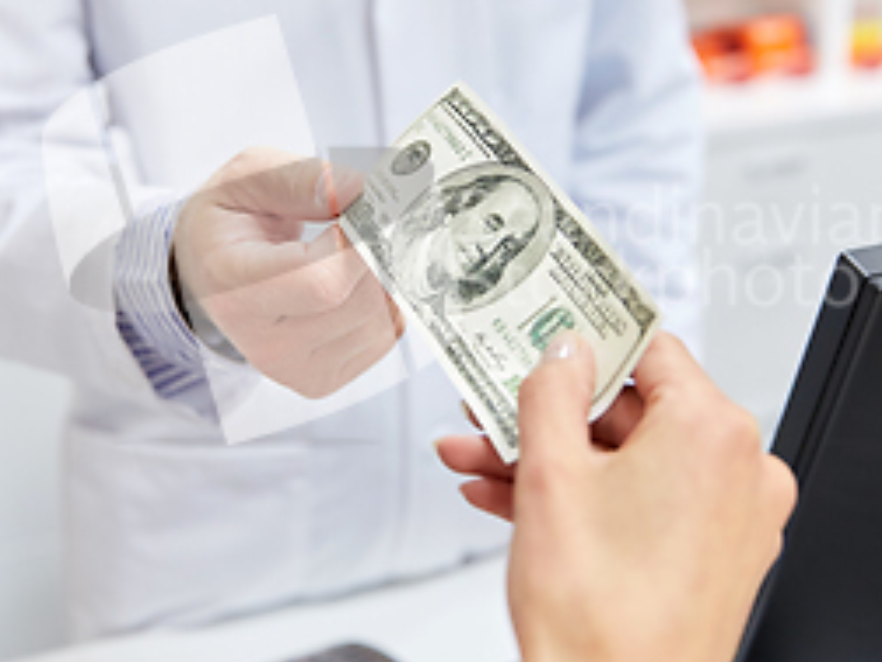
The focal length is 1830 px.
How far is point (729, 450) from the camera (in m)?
0.538
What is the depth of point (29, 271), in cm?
86.2
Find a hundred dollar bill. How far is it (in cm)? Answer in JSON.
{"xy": [495, 260], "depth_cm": 64.6}
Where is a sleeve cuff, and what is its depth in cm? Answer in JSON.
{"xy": [155, 306], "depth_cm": 74.3}
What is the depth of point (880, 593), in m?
0.694
